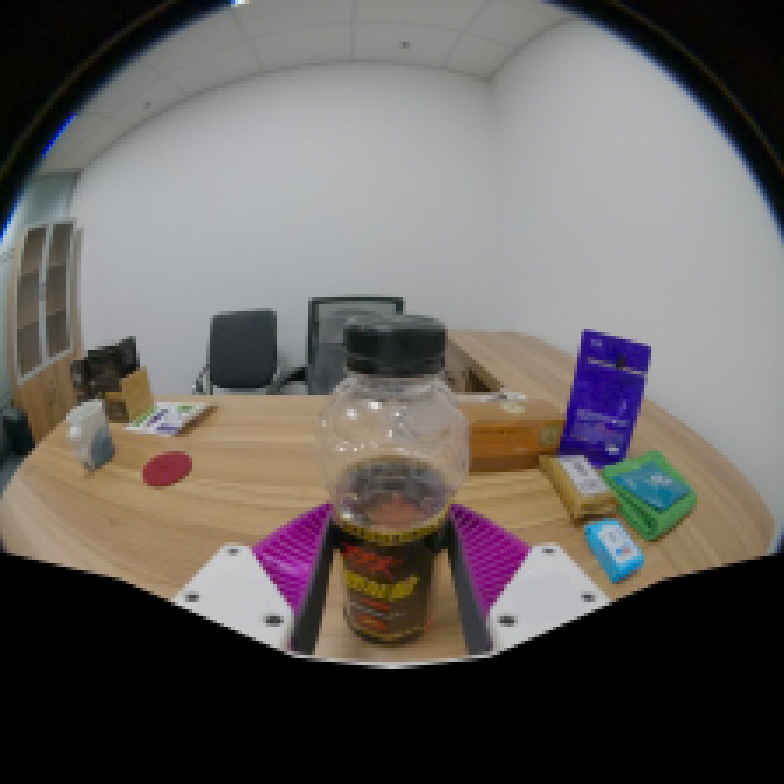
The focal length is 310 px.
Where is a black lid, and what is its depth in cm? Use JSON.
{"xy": [390, 348], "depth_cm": 10.7}
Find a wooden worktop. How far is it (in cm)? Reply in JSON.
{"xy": [211, 491], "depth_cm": 32.5}
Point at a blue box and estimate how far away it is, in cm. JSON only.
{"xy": [614, 551], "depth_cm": 21.5}
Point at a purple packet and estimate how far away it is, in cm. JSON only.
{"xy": [607, 393], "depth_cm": 37.4}
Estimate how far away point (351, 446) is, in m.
0.113
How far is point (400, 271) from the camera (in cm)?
160.9
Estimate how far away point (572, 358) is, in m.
1.034
